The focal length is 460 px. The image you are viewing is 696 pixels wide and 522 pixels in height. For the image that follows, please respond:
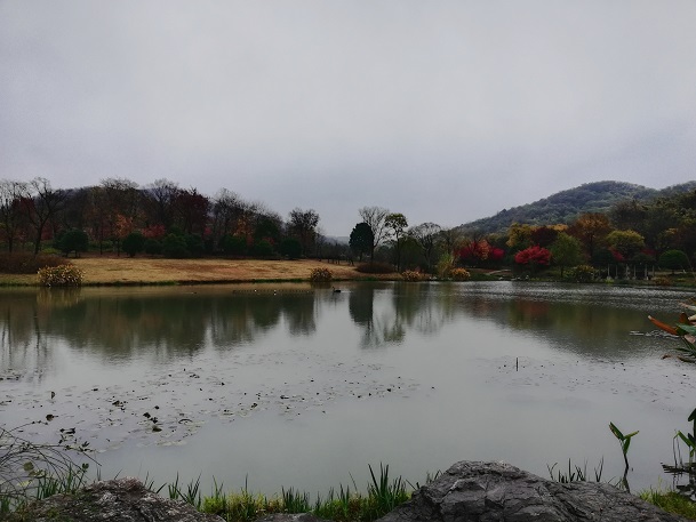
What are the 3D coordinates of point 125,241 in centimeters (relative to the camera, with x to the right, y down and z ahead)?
(-2376, -206, 4937)

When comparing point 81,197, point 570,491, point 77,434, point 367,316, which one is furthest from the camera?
point 81,197

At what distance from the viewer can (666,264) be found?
5258 cm

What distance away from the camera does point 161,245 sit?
52527 millimetres

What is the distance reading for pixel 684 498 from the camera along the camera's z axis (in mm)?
4644

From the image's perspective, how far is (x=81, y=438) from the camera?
611 cm

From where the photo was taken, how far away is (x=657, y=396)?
8633 millimetres

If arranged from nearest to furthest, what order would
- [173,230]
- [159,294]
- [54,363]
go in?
[54,363] < [159,294] < [173,230]

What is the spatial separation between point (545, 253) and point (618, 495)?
202 ft

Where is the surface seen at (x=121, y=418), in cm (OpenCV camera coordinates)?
(-338, 236, 692)

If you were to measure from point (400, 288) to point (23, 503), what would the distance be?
3736 cm

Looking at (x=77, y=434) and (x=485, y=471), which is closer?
(x=485, y=471)

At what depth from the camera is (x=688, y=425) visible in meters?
7.08

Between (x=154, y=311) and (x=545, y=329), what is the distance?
15.7 meters

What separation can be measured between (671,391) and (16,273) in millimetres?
38369

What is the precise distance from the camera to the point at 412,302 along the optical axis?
27011 millimetres

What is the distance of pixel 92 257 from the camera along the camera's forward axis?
1911 inches

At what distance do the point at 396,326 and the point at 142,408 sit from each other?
457 inches

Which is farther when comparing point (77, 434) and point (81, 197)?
point (81, 197)

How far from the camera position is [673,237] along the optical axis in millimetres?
57980

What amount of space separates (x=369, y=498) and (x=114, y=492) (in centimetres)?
230

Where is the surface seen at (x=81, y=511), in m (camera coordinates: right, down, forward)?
(-1.59, 1.50, 2.77)

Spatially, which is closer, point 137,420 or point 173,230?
point 137,420
